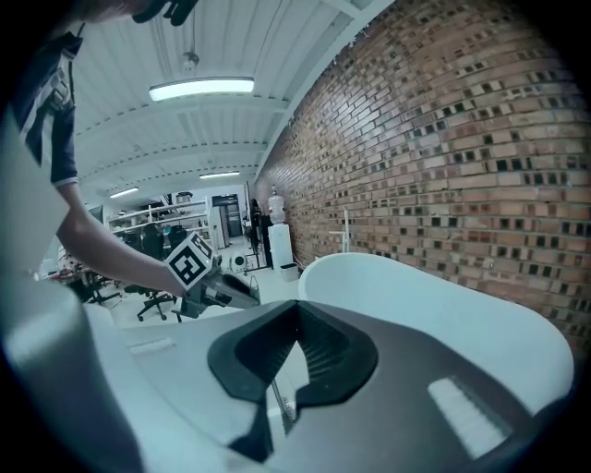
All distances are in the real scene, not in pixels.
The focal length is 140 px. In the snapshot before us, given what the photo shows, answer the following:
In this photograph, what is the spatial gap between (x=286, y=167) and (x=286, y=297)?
6.265 feet

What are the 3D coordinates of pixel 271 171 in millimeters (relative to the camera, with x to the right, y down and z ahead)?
(-582, -1338, 2862)

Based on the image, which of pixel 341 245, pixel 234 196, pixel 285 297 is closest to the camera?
pixel 341 245

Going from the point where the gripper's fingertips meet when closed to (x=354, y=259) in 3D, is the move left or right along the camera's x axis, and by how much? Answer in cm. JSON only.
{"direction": "right", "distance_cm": 37.5}

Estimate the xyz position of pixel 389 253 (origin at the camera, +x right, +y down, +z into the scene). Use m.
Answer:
(0.609, 0.139, 0.843)

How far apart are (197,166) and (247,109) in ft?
8.805

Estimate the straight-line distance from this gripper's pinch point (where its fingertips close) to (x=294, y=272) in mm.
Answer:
2010

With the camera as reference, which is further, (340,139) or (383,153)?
(340,139)

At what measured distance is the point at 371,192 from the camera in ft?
2.930

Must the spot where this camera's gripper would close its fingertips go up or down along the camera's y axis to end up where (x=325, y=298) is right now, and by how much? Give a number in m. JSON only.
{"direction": "down", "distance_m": 0.318}

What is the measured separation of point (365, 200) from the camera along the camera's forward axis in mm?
956

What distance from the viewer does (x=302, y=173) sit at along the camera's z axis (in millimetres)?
1707

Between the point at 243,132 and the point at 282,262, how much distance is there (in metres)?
2.793

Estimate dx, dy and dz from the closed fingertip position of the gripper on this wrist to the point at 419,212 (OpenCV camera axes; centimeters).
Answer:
(67.0, -16.3, 51.8)

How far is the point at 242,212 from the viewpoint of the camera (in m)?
4.688

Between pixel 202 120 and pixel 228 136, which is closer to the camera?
pixel 202 120

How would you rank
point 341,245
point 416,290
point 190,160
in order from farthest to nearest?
point 190,160 → point 341,245 → point 416,290

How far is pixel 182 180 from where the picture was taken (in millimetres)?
3492

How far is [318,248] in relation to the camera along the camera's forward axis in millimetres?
1679

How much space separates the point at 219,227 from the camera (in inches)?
174.20

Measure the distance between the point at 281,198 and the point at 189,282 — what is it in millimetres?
2037

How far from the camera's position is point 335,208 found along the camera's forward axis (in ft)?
4.169

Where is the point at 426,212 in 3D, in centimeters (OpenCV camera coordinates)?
(67.8, -10.7, 59.0)

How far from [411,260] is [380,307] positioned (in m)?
0.341

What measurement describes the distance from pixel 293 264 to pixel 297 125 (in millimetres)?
1989

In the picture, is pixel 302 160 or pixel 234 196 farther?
pixel 234 196

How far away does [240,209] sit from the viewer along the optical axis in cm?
465.2
